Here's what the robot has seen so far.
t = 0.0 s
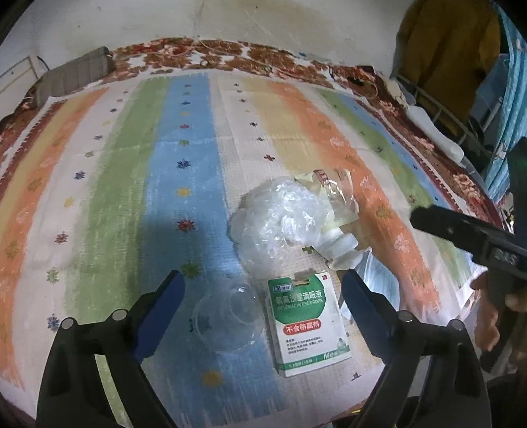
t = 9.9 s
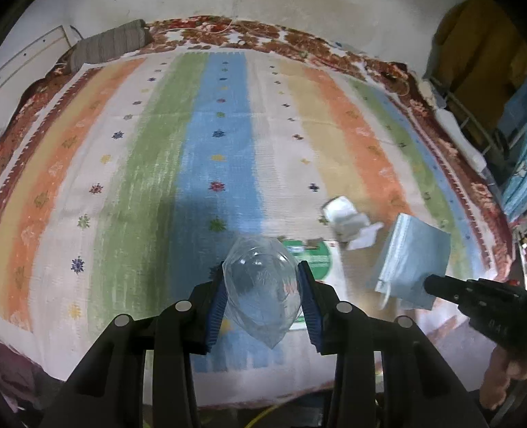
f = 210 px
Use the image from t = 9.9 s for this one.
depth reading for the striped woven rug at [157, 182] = 26.9 cm
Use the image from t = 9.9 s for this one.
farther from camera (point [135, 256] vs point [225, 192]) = Point [225, 192]
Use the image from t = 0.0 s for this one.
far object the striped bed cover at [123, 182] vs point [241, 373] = The striped bed cover at [123, 182]
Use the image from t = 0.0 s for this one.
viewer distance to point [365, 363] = 17.8 cm
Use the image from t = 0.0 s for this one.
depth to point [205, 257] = 23.0 cm
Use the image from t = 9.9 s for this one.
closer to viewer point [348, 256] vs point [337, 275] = Point [337, 275]
